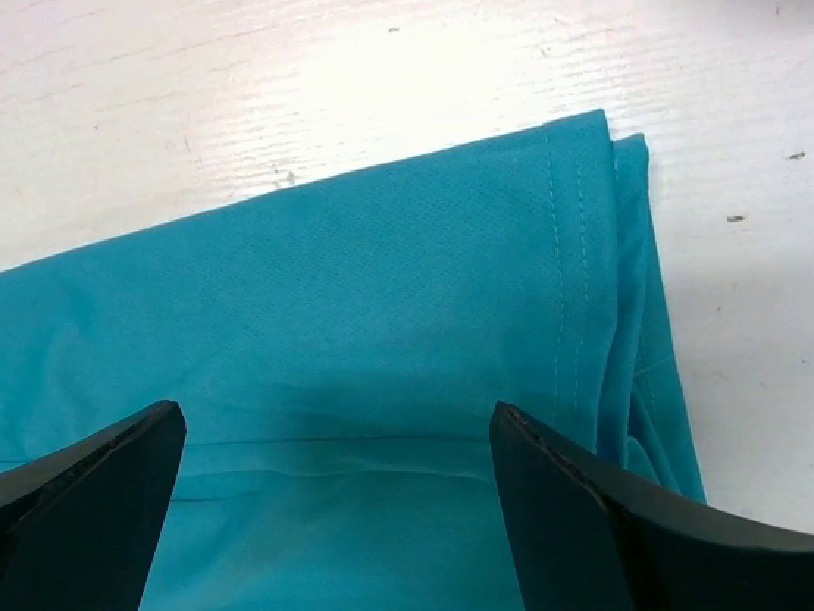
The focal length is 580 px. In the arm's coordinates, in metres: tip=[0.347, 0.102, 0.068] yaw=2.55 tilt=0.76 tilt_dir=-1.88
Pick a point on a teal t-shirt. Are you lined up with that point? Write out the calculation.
Teal t-shirt: pixel (329, 376)
Going straight down, the gripper lands at: (382, 377)
Offset right in the image ≈ -0.019 m
Offset up in the image ≈ -0.001 m
Image right, in the arm's axes = (cos(yaw), sin(yaw)) = (cos(2.55), sin(2.55)) = (-0.830, 0.558)
Image up, in the arm's axes = (-sin(yaw), cos(yaw)) = (-0.558, -0.830)
Move = offset right × image right + offset up × image up = -0.019 × (-0.830, 0.558) + (-0.001) × (-0.558, -0.830) = (0.016, -0.010) m
New position = tip + move = (0.347, 0.102) + (0.016, -0.010) = (0.363, 0.092) m
Distance to move = √(0.016² + (-0.010)²) = 0.019 m
Lined up (within 0.02 m)? 0.019 < 0.02, so yes
